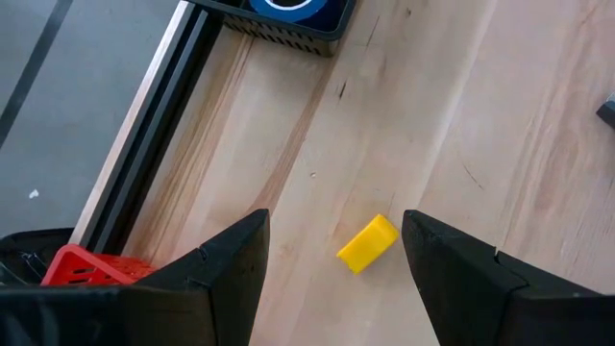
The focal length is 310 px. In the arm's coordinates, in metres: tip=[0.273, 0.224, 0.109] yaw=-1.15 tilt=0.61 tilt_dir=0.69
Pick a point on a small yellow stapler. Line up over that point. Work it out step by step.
Small yellow stapler: at (367, 243)
Going straight down, the gripper lands at: (352, 238)
Error right in the image ~ 0.009 m
Error up in the image ~ -0.003 m
Image right, in the arm's axes = (cos(yaw), sin(yaw)) = (cos(-1.15), sin(-1.15)) = (0.408, -0.913)
Image up, in the arm's axes = (-sin(yaw), cos(yaw)) = (0.913, 0.408)
Move = error right * image right + error up * image up = 0.009 * (0.408, -0.913) + (-0.003) * (0.913, 0.408) = (0.001, -0.009) m
New position = tip + move = (0.273, 0.224) + (0.001, -0.009) = (0.274, 0.215) m
Length of the move = sqrt(0.001**2 + (-0.009)**2) = 0.009 m
Lined up before moving (within 0.02 m)? 0.009 < 0.02, so yes
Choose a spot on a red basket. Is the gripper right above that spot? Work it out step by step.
Red basket: at (86, 263)
Going straight down, the gripper lands at: (352, 238)
Error right in the image ~ -0.155 m
Error up in the image ~ -0.015 m
Image right, in the arm's axes = (cos(yaw), sin(yaw)) = (cos(-1.15), sin(-1.15)) = (0.408, -0.913)
Image up, in the arm's axes = (-sin(yaw), cos(yaw)) = (0.913, 0.408)
Move = error right * image right + error up * image up = -0.155 * (0.408, -0.913) + (-0.015) * (0.913, 0.408) = (-0.077, 0.135) m
New position = tip + move = (0.273, 0.224) + (-0.077, 0.135) = (0.196, 0.359) m
Length of the move = sqrt((-0.077)**2 + 0.135**2) = 0.155 m
Lined up (within 0.02 m)? 0.155 >= 0.02, so no
